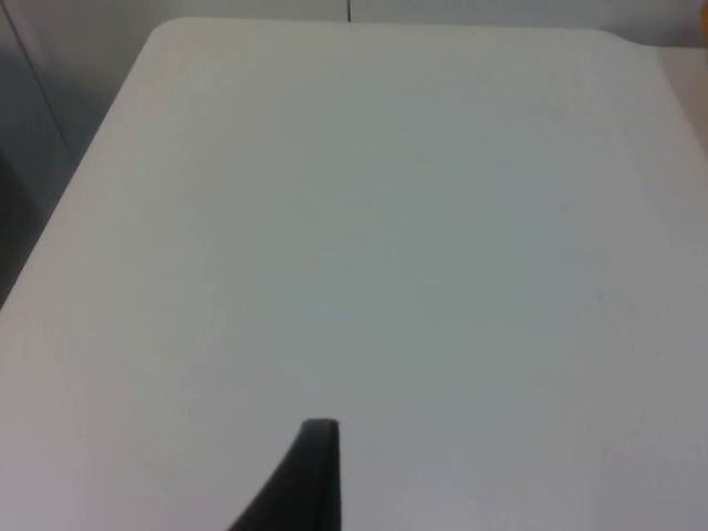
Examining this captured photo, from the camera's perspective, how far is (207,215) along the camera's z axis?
1.828 ft

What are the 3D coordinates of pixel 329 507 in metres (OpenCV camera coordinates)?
(-0.004, 0.031, 0.092)

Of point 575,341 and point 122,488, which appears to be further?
point 575,341

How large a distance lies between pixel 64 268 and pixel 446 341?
29.3 cm

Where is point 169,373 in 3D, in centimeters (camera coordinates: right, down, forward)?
(-12.7, 6.4, 45.8)

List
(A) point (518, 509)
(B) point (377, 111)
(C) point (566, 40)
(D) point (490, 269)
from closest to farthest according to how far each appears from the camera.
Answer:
1. (A) point (518, 509)
2. (D) point (490, 269)
3. (B) point (377, 111)
4. (C) point (566, 40)

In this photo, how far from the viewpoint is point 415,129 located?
625 mm

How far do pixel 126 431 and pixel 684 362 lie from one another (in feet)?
1.209

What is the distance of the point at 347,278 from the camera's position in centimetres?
51.2

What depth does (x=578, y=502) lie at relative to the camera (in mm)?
400

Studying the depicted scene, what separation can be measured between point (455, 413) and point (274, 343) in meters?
0.133

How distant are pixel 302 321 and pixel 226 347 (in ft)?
0.185

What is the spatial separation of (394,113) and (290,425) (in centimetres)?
33.4

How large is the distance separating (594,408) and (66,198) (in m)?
0.444

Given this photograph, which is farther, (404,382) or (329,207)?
(329,207)

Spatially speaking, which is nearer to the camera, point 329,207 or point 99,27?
point 329,207

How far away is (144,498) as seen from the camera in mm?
403

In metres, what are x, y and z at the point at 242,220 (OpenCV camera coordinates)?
(-0.094, -0.047, 0.553)

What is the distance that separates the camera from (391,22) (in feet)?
2.436

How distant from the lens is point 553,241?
0.533 meters

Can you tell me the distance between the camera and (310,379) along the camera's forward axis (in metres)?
0.455

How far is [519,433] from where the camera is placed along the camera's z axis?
42.8 centimetres

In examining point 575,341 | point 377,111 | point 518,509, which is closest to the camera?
point 518,509
